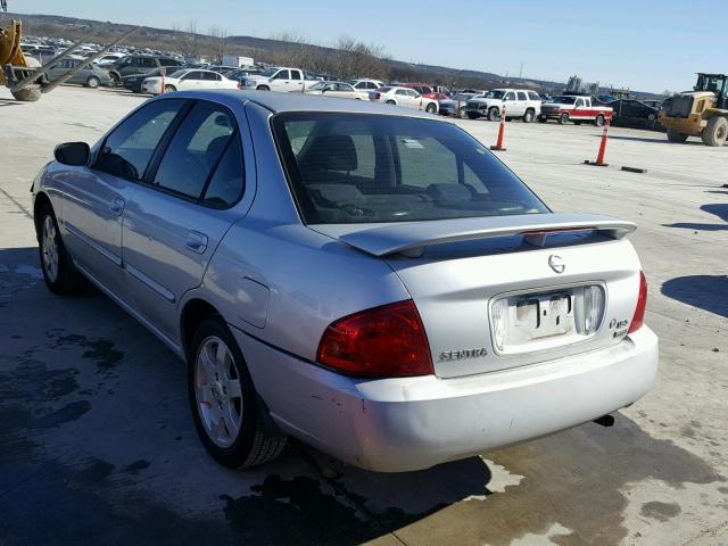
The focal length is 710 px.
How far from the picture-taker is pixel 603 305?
9.38ft

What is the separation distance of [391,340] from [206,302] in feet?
3.42

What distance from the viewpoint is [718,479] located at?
11.1 feet

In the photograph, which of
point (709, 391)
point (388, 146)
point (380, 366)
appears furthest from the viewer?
point (709, 391)

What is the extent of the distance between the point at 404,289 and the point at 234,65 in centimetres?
6429

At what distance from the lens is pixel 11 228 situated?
7.10 metres

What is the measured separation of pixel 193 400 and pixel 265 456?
1.69ft

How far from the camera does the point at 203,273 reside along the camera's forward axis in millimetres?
3061

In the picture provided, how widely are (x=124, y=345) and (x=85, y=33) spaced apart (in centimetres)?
863

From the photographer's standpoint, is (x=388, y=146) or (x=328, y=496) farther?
(x=388, y=146)

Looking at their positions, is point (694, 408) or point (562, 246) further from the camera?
point (694, 408)

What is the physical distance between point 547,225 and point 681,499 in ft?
4.90

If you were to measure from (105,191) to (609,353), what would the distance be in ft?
9.65

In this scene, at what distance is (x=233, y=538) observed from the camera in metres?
2.67

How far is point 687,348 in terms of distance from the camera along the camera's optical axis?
511 centimetres

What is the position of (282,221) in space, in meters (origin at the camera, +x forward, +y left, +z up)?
(2.83, 0.33, 0.21)

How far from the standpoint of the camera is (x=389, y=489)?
3.07 m

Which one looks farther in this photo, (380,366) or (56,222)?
(56,222)

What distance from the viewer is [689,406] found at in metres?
4.14

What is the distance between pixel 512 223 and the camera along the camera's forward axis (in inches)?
106

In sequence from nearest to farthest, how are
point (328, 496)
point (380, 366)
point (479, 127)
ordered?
point (380, 366), point (328, 496), point (479, 127)

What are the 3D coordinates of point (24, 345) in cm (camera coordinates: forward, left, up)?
(425, 205, -44)

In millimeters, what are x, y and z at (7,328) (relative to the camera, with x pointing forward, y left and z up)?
(4496, 2272, -351)
